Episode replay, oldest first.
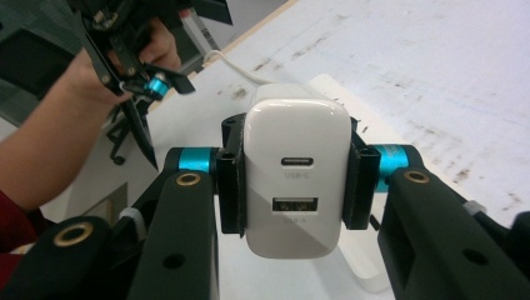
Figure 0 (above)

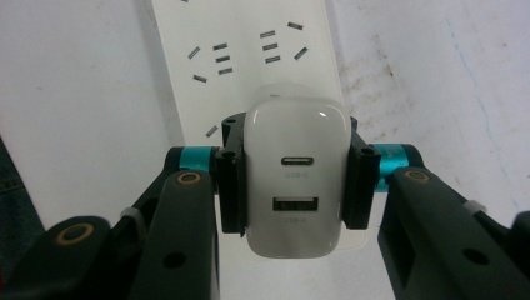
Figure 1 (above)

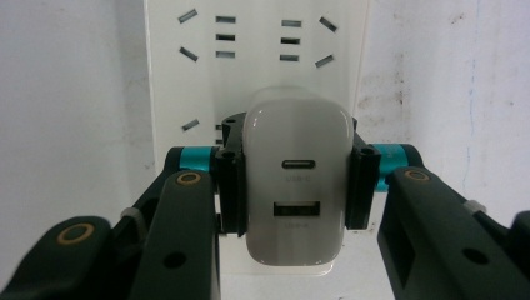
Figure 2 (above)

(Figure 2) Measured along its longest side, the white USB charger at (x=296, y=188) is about 6 centimetres.
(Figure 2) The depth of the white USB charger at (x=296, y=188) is 9 centimetres.
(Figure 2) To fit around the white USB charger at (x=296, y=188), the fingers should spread 3 centimetres.
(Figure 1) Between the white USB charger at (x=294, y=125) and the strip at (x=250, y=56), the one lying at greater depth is the strip.
